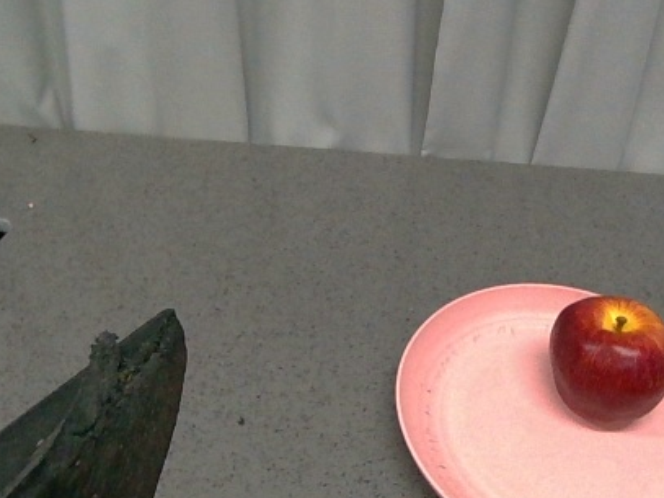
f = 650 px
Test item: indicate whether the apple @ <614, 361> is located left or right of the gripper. Right.
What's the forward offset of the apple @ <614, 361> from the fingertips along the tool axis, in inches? 9 in.
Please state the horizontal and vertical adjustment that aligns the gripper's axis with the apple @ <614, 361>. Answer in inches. Right 5 in and down 8 in.
